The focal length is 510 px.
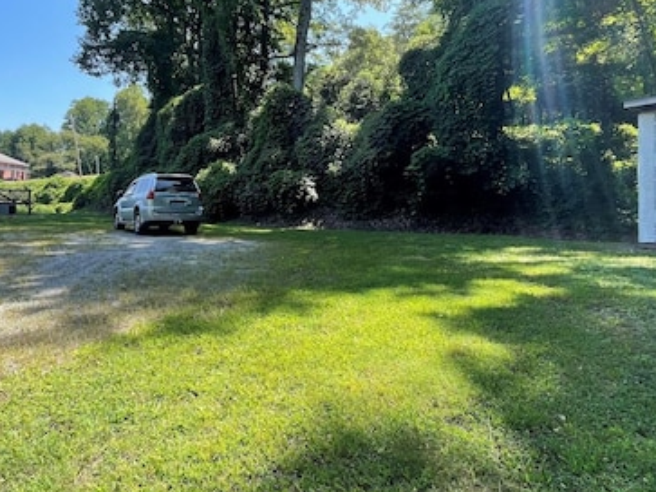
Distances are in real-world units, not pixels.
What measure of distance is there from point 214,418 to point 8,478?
958 millimetres

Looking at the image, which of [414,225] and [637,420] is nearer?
[637,420]

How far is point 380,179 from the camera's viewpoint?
15.0 meters

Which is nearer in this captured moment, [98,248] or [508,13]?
[98,248]

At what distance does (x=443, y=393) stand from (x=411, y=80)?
53.4ft

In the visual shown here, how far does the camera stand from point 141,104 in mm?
65685

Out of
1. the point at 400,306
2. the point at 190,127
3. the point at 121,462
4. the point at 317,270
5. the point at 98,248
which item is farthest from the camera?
the point at 190,127

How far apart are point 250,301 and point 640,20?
53.6ft

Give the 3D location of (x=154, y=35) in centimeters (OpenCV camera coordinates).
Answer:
(-1019, -1234, 2827)

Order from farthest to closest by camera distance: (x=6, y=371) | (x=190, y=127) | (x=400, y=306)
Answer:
(x=190, y=127)
(x=400, y=306)
(x=6, y=371)

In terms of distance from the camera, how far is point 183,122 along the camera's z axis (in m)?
25.0

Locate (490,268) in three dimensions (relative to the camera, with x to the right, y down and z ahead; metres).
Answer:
(2.24, 0.28, 7.18)

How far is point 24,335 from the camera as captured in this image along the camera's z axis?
428 cm

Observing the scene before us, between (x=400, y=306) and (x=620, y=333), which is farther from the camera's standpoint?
(x=400, y=306)

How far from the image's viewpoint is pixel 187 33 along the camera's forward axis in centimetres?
2771

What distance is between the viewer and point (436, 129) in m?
14.7

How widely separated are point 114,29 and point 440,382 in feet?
108

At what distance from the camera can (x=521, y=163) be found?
13.5 meters

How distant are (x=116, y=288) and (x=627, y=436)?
5266 mm

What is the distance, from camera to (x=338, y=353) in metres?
3.79

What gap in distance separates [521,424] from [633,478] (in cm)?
54

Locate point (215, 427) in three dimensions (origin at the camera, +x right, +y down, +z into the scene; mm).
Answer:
(-593, 935, 2733)

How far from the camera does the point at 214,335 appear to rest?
4.25 meters
